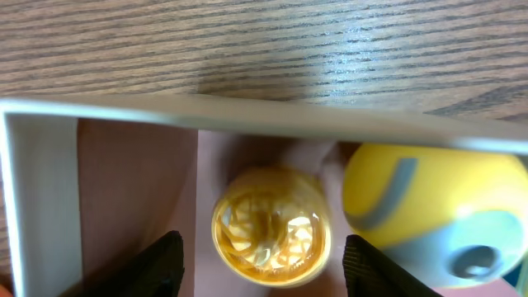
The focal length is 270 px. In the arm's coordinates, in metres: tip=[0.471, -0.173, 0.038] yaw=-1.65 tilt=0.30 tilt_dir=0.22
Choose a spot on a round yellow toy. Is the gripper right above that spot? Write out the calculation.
Round yellow toy: at (435, 200)
Going straight down, the gripper lands at: (264, 232)
Gap right in the image ~ 0.049 m
Gap up in the image ~ 0.023 m
Image right, in the arm's axes = (cos(yaw), sin(yaw)) = (cos(-1.65), sin(-1.65)) = (-0.079, -0.997)
Image up, in the arm's axes = (-sin(yaw), cos(yaw)) = (0.997, -0.079)
Move = gap right * image right + gap up * image up = 0.049 * (-0.079, -0.997) + 0.023 * (0.997, -0.079) = (0.019, -0.051) m
New position = tip + move = (0.471, -0.173) + (0.019, -0.051) = (0.490, -0.224) m
Distance to move = sqrt(0.019**2 + (-0.051)**2) = 0.054 m
Lined up (within 0.02 m)? 0.054 >= 0.02, so no
